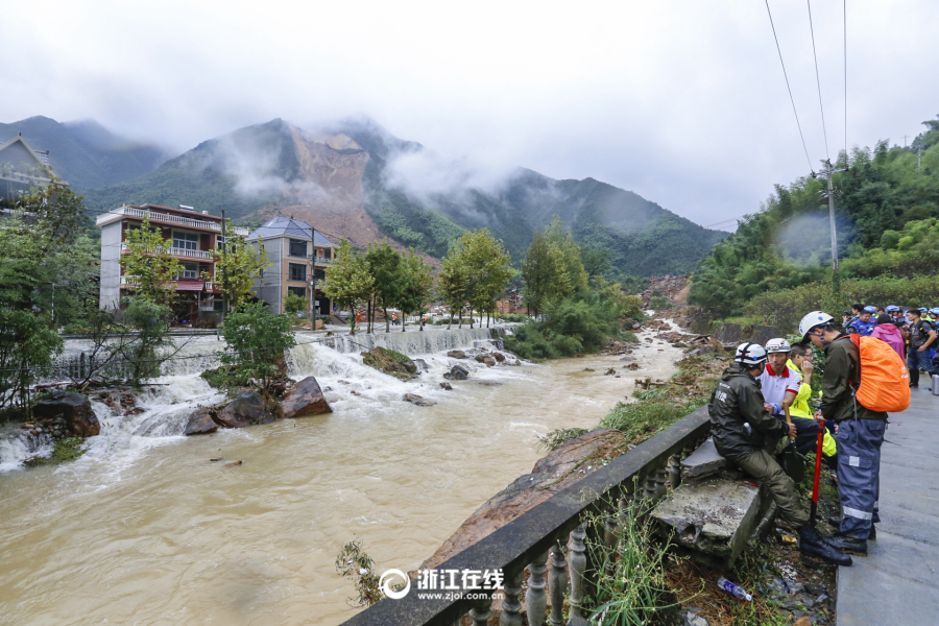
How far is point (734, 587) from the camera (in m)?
2.338
